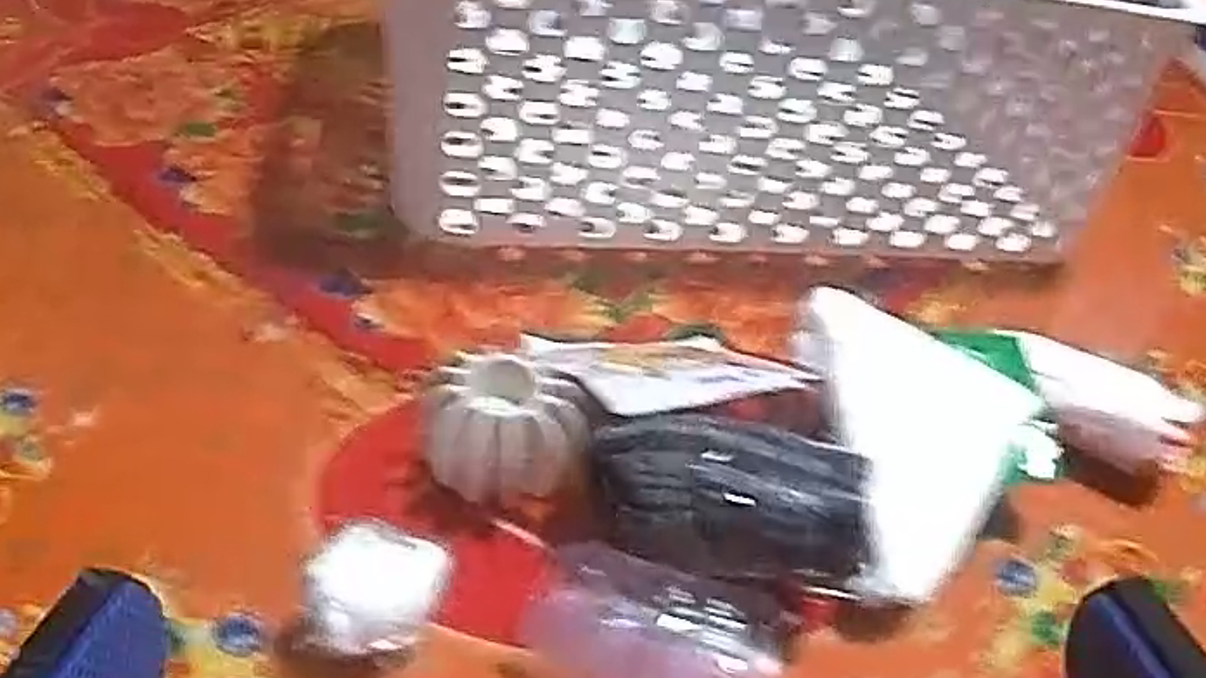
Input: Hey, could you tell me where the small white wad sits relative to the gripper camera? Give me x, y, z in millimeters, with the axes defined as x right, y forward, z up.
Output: (-52, 225, -71)
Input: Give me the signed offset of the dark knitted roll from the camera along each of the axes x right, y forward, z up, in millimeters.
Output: (27, 240, -52)
